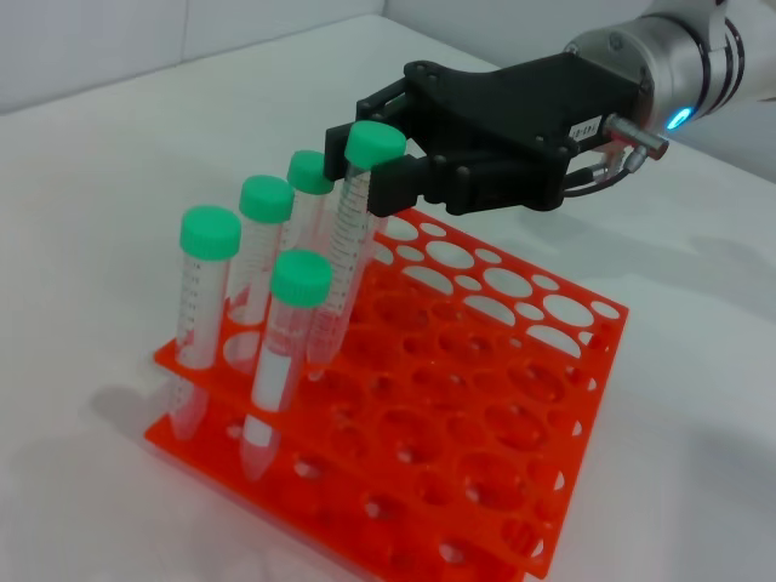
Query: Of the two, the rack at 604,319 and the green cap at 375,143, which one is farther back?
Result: The rack
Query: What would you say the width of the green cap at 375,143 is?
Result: 0.8 in
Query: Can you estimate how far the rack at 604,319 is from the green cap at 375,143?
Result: 7.6 in
